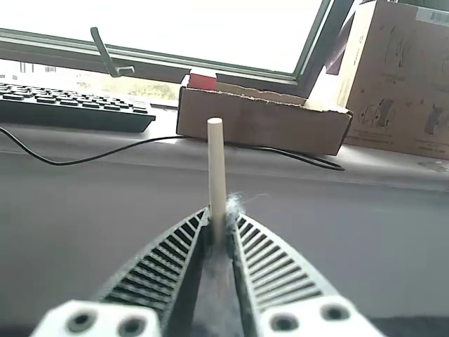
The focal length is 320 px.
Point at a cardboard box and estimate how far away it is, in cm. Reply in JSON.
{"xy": [263, 119], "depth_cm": 32.9}
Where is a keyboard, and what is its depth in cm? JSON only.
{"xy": [71, 113], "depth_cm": 29.4}
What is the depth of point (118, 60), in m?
0.690
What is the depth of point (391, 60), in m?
0.419
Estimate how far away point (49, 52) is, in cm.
62.4
